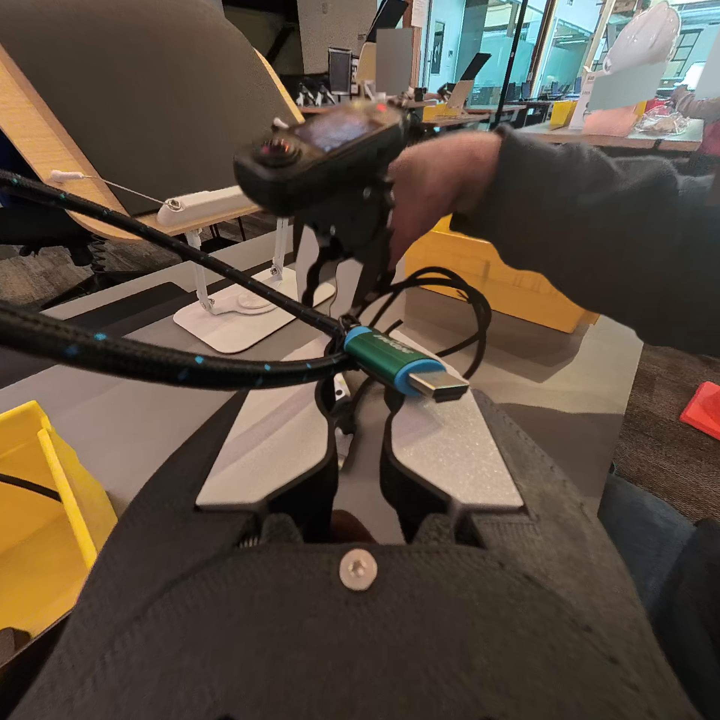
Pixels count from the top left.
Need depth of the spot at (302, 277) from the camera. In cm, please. approx. 29.3 cm
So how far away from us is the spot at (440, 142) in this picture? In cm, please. approx. 23.4 cm
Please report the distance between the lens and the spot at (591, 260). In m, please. approx. 0.256 m
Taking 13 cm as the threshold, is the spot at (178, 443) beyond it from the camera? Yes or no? yes
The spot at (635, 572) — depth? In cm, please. approx. 23.9 cm
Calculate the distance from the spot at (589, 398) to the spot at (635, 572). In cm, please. approx. 16.2 cm
